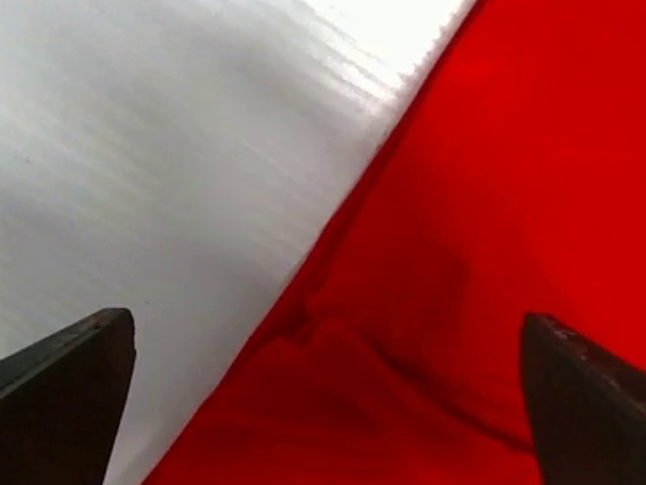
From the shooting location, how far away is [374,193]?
176 mm

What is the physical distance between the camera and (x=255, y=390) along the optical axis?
7.52 inches

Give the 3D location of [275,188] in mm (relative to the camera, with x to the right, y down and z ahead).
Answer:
(-12, -13, 175)

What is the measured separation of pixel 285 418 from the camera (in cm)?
19.4

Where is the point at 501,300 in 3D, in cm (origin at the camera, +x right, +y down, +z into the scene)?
(4.9, 1.6, 18.7)

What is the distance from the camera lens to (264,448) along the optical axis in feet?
0.646

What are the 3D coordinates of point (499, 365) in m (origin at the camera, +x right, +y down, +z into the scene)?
(0.050, 0.034, 0.193)

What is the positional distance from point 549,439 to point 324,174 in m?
0.083

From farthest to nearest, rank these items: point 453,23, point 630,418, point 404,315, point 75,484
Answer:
point 404,315 > point 453,23 > point 75,484 > point 630,418

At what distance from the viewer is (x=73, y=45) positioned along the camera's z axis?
163 millimetres

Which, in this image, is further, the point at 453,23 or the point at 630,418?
the point at 453,23

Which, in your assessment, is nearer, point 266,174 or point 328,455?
point 266,174

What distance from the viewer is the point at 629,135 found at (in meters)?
0.175

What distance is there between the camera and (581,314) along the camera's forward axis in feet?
0.621

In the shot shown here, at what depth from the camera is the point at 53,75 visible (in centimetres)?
16.5

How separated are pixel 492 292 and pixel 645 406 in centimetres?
9.6

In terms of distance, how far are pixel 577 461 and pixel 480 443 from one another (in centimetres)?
9.3

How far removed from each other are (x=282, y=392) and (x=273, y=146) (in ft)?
0.222

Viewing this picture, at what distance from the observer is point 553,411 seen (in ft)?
0.404

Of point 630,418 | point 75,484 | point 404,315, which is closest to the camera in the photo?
point 630,418

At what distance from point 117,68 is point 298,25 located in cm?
4.4

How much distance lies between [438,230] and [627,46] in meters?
0.065
